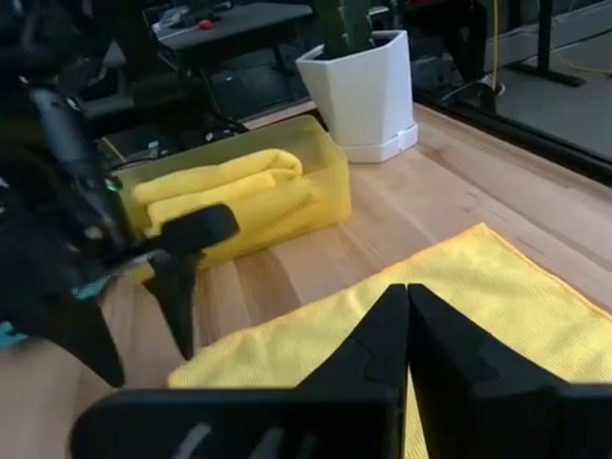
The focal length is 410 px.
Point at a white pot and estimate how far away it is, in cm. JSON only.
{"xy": [358, 83], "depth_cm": 49.8}
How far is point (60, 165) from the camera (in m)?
0.222
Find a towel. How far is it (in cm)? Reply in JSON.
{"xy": [511, 297], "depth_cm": 32.1}
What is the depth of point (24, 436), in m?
0.297
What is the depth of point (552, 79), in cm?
309.7
